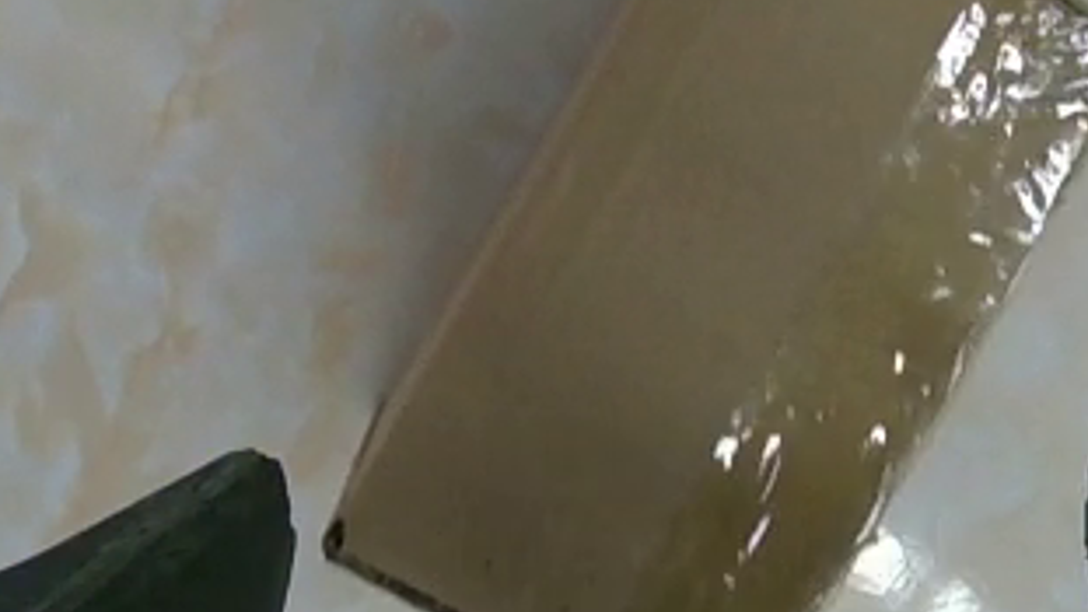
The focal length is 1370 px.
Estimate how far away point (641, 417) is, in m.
0.174
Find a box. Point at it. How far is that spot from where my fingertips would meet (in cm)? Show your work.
Where the fingertips would meet: at (680, 486), depth ≈ 14.9 cm
Box: at (781, 204), depth ≈ 17.3 cm
Forward = object depth - fingertip depth = 17.3 - 14.9 = 2.4 cm
Right of the fingertips ≈ 1.3 cm
Down from the fingertips ≈ -3.2 cm
Total distance = √(forward² + right² + down²) = √(2.4² + 1.3² + (-3.2)²) = 4.2 cm
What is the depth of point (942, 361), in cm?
17.7
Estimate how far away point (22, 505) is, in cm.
26.2
